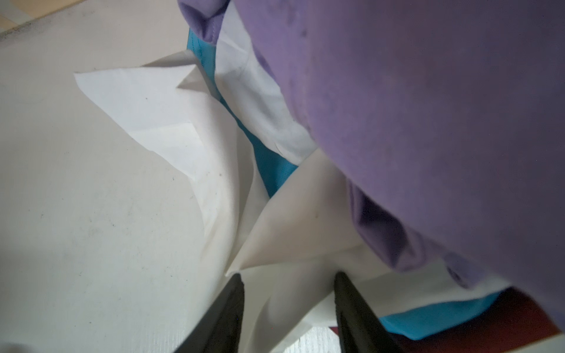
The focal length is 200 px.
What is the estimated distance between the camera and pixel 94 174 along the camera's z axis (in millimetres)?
245

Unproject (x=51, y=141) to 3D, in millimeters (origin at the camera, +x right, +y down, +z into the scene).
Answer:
(-318, -38, 268)

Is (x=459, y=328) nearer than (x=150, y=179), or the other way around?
(x=459, y=328)

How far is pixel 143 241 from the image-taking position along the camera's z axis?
217mm

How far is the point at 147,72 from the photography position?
119 millimetres

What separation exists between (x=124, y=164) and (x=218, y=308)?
0.244 m

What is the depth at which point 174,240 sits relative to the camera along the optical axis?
21.0cm

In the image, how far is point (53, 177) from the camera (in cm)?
25.9

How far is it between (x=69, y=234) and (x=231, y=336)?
293mm

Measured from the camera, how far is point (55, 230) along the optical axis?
247 millimetres

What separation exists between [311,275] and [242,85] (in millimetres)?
106

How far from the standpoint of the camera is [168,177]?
221 mm

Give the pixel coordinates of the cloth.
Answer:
(290, 220)

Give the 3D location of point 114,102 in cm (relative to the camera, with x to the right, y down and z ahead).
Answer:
(-11.6, -4.4, 13.3)

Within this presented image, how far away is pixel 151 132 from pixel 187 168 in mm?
35

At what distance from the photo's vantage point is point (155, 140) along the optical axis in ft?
0.495

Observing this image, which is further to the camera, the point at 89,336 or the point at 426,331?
the point at 89,336

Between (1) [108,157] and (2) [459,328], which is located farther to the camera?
(1) [108,157]
